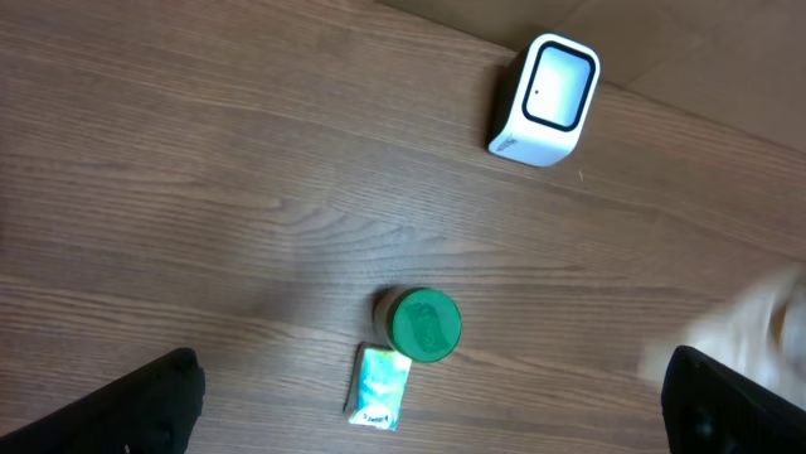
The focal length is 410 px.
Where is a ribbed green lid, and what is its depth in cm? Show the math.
Position in the image: (423, 322)
Edge pixels: (424, 288), (424, 362)
Span in the image = 362 - 288 = 74 px
Physical span ≈ 6.6 cm
Depth = focal length * physical span / span in the image = 410 * 6.6 / 74 = 36.6 cm
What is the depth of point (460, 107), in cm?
49.7
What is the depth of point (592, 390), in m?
0.503
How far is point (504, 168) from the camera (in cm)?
50.4
